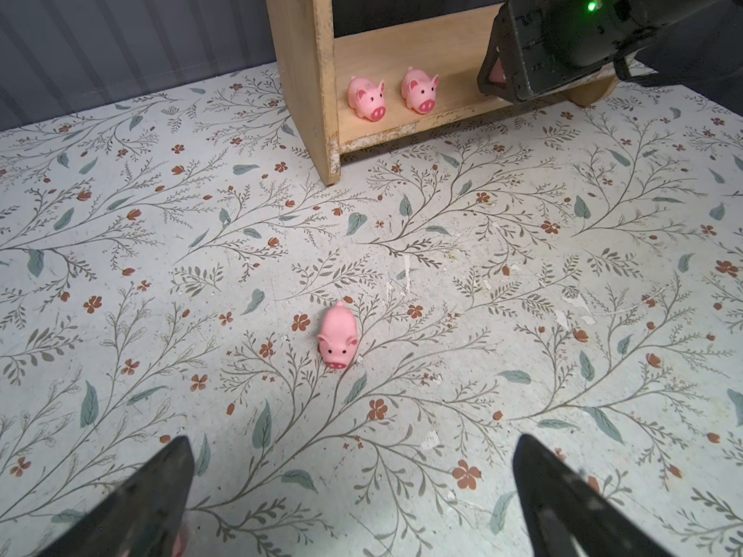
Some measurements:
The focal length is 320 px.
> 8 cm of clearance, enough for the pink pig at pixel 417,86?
yep
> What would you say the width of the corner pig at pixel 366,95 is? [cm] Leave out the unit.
3.9
